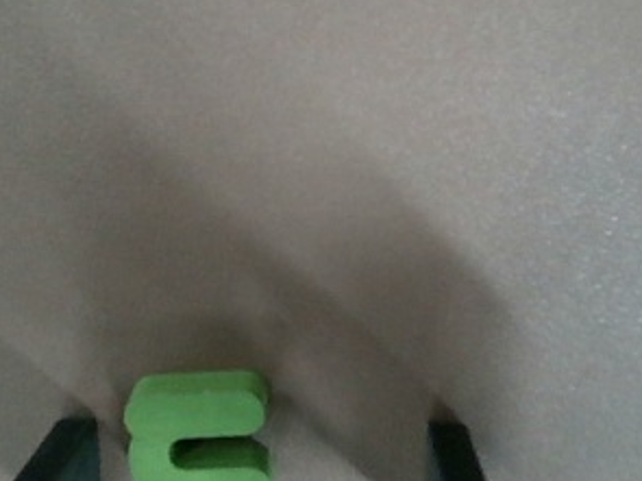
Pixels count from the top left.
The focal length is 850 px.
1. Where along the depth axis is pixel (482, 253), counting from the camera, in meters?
I'd say 0.145 meters.
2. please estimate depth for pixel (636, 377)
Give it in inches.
It's about 6.0 inches away.
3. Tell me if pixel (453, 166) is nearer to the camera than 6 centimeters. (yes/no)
no
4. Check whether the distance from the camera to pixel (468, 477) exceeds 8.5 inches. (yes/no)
no
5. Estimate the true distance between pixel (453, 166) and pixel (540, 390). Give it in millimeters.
~44 millimeters
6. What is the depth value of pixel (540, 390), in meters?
Roughly 0.153 meters from the viewpoint.
